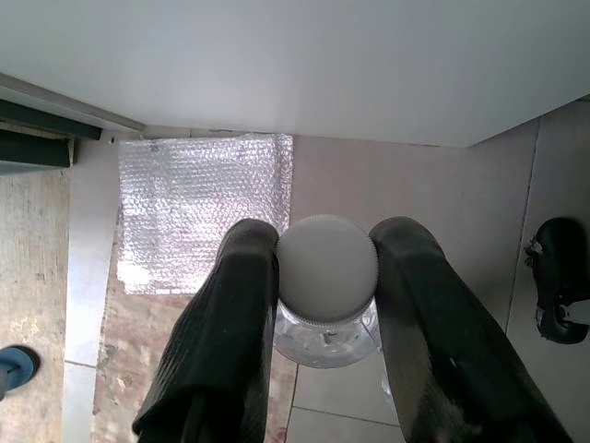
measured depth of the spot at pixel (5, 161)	23.4 inches
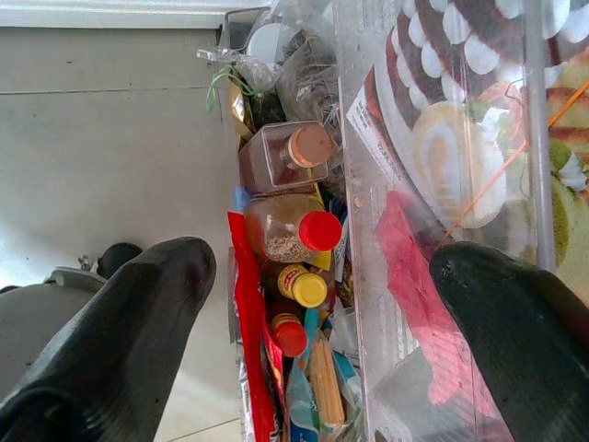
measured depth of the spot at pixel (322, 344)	17.0 inches
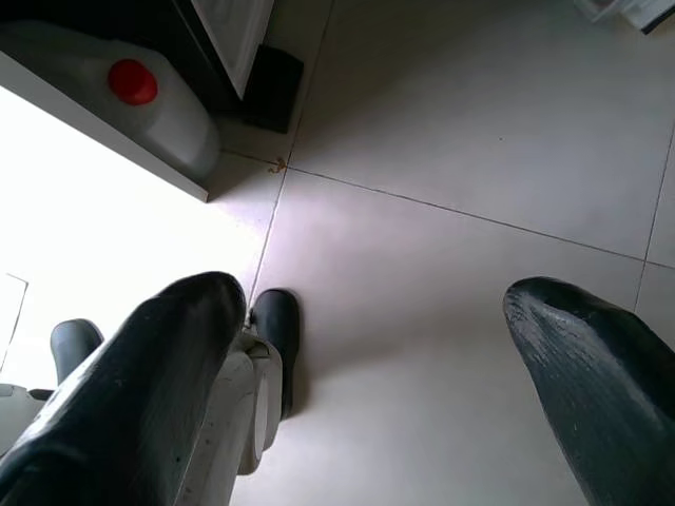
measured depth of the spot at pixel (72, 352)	22.8 inches
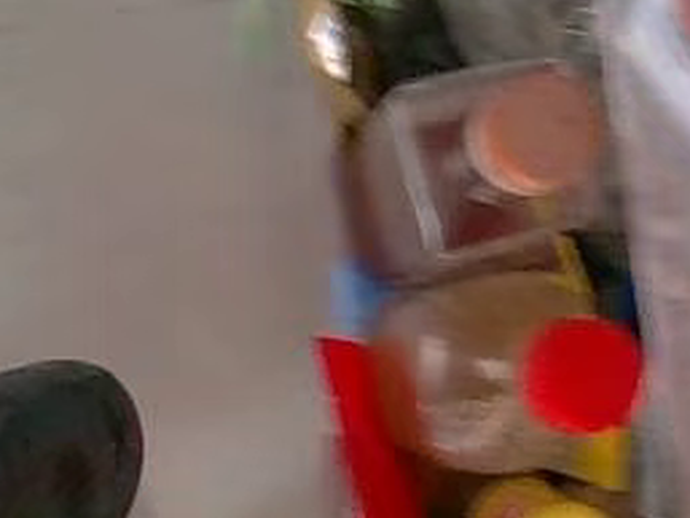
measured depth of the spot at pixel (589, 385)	12.5 inches
